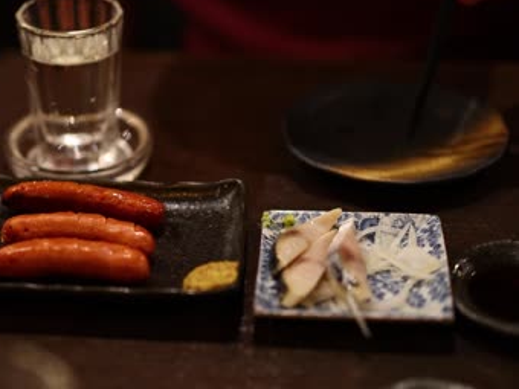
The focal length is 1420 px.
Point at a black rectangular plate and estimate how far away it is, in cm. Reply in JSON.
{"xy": [170, 261], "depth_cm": 92.3}
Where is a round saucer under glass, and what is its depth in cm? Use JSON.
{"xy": [107, 162], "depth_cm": 105.8}
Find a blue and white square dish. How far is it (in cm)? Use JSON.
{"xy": [380, 272], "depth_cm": 89.2}
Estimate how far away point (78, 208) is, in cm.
94.8
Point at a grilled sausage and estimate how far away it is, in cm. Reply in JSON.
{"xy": [70, 260], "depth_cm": 88.5}
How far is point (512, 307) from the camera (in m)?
0.860
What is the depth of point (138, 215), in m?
0.941
